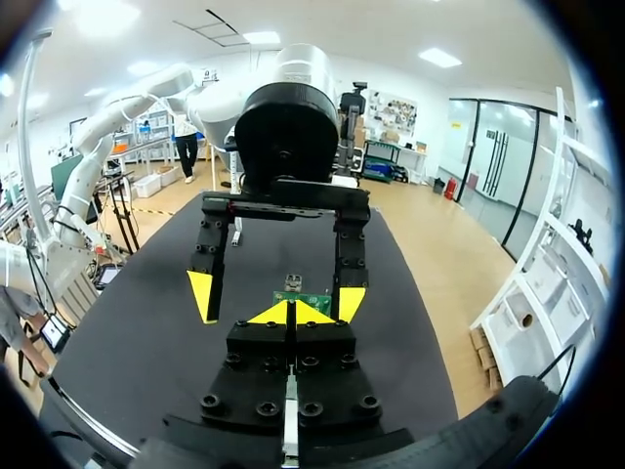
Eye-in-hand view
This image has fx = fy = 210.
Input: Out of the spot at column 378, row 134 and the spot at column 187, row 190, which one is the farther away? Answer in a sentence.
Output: The more distant is the spot at column 378, row 134.
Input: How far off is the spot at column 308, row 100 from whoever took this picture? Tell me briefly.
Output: 0.10 metres, roughly.
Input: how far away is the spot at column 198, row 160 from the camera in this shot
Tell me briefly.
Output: 4.17 metres or so.
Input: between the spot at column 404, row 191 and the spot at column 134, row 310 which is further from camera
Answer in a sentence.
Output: The spot at column 404, row 191 is further.
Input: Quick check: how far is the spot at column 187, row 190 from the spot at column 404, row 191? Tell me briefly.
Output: Around 3.64 metres, point to point.
